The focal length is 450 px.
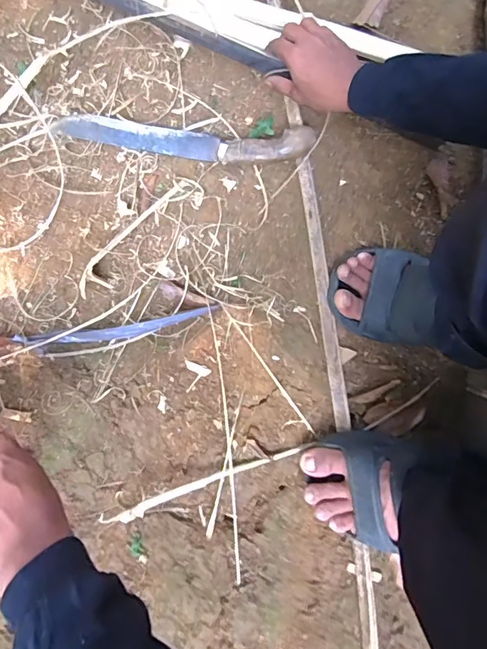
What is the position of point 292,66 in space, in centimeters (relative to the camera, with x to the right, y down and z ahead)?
(6.0, -31.2, 48.9)

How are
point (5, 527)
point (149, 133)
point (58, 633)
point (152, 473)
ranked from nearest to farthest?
1. point (58, 633)
2. point (5, 527)
3. point (149, 133)
4. point (152, 473)

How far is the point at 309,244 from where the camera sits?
2.039 ft

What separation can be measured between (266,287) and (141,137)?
0.267m

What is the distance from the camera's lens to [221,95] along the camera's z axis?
603 millimetres

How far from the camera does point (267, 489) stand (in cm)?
65.3

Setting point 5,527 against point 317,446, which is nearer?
point 5,527

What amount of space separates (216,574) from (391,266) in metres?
0.429

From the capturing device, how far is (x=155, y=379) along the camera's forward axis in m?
0.611

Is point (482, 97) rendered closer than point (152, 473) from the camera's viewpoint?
Yes

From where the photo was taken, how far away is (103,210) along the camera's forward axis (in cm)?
58.7

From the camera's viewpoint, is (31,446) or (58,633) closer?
(58,633)

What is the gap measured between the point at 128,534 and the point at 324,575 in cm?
24.6

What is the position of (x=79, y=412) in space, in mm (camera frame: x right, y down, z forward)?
(-210, 96, 600)

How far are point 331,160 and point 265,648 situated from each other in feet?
1.987

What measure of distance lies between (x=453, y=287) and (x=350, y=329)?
9.69 inches

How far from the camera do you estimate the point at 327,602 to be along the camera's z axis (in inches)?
26.42

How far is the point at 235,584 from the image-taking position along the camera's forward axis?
0.647 meters

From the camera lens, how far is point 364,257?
0.606m

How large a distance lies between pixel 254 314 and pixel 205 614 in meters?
0.349

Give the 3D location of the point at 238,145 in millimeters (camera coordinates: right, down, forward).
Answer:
(-7, -247, 570)

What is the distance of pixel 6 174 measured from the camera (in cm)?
56.0

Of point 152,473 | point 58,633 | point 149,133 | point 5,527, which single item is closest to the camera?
point 58,633
